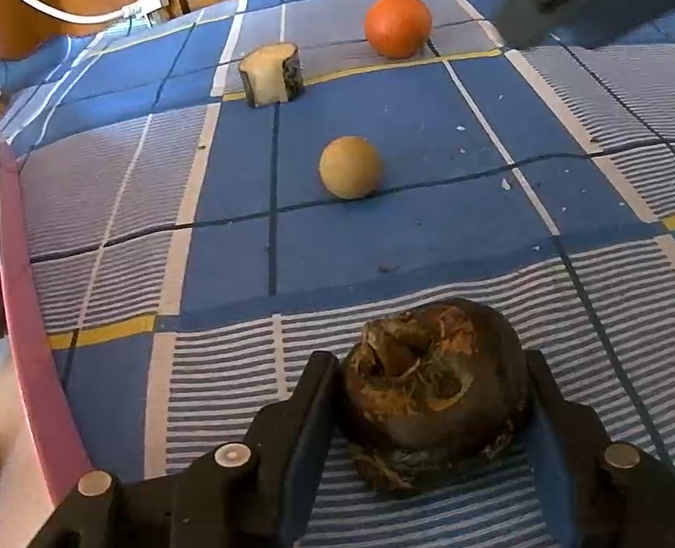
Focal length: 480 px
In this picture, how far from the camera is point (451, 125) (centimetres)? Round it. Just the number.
20

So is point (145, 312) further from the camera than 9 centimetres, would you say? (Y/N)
Y.

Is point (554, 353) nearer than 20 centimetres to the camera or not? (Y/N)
Y.

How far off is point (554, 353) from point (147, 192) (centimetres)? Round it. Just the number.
18

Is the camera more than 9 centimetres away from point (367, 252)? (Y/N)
Y.

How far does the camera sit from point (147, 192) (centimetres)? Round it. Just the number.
20

